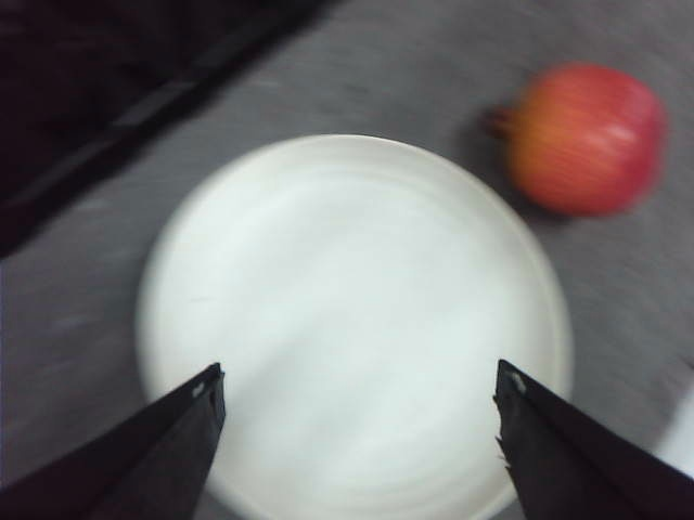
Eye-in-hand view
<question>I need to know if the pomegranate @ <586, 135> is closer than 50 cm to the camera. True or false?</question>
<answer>True</answer>
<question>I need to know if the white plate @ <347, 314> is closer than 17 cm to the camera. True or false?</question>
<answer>False</answer>
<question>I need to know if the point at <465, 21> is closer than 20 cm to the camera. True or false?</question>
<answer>False</answer>
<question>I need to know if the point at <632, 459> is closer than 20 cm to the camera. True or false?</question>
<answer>True</answer>
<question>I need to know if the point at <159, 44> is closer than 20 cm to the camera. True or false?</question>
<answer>False</answer>
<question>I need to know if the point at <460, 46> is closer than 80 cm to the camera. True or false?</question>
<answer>True</answer>
